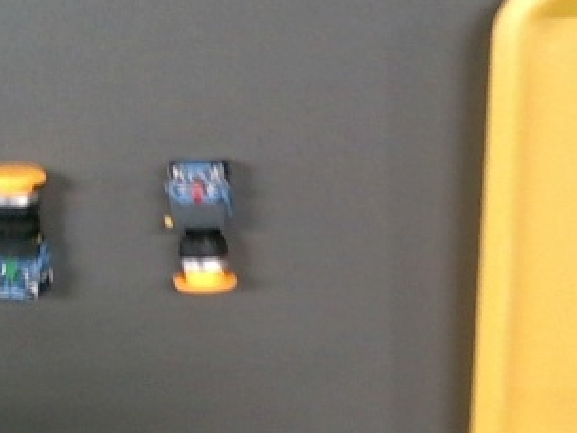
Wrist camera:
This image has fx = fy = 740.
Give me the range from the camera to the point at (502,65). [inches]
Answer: about 16.0 inches
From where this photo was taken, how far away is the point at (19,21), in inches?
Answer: about 17.9 inches
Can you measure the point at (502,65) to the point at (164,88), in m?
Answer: about 0.197 meters
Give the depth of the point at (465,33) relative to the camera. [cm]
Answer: about 44.2 centimeters
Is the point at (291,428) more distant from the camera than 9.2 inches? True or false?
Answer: true
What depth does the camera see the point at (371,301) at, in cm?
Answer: about 47.3 centimeters
